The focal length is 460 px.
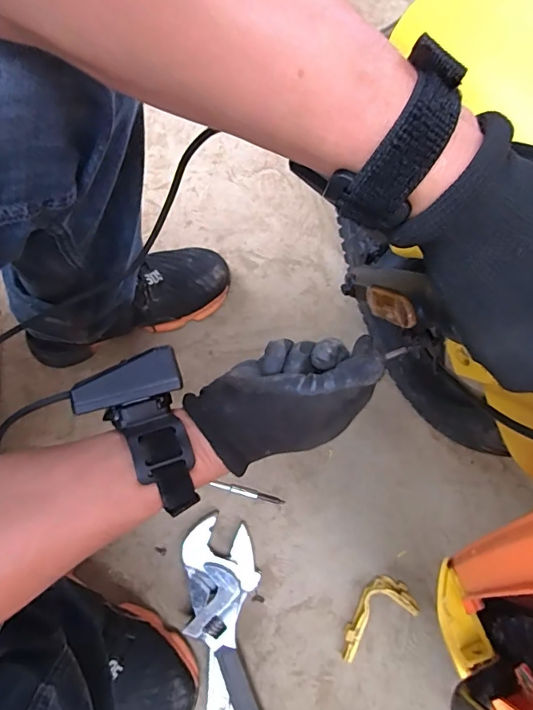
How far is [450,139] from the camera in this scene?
0.170 meters

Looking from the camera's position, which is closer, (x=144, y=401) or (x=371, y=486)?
(x=144, y=401)

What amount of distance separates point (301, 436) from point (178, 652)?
1.229 feet

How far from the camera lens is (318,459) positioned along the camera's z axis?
0.608m

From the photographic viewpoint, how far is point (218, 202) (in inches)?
26.76

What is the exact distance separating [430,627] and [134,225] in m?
0.565

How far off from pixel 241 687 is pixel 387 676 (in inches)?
6.79

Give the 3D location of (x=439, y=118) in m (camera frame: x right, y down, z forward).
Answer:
(0.063, -0.086, 0.167)

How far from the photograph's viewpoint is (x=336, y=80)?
0.517ft

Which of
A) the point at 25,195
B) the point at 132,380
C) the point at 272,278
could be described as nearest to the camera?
the point at 25,195

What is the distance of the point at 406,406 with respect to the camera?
62.4 centimetres

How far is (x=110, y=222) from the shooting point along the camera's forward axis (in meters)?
0.375

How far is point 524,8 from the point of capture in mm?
271

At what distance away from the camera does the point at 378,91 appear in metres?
0.162

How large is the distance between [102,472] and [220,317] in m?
0.396

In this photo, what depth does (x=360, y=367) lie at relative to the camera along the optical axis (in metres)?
0.318

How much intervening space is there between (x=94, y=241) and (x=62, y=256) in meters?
0.052

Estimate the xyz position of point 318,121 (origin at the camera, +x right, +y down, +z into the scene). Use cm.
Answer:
(1.8, -8.4, 16.4)

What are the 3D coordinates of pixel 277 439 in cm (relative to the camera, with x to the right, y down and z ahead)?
(0.7, 5.4, 29.6)

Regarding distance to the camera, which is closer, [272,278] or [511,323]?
[511,323]

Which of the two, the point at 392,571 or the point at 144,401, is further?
the point at 392,571

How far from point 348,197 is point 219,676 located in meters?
0.548

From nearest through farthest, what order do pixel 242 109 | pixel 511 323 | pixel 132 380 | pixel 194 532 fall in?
pixel 242 109 < pixel 511 323 < pixel 132 380 < pixel 194 532
